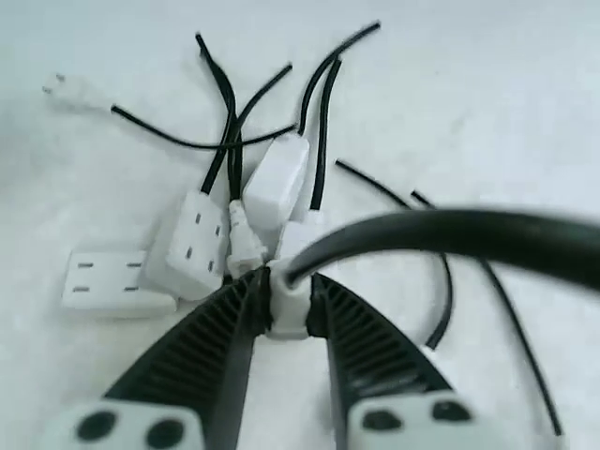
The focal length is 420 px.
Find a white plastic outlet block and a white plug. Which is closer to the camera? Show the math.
White plastic outlet block: at (274, 187), depth ~ 21.7 cm
White plug: at (186, 258), depth ~ 19.7 cm
Comparison: 19.7 < 21.7
Closer: white plug
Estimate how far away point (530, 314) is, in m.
0.204
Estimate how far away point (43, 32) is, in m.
0.333
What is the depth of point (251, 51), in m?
0.308
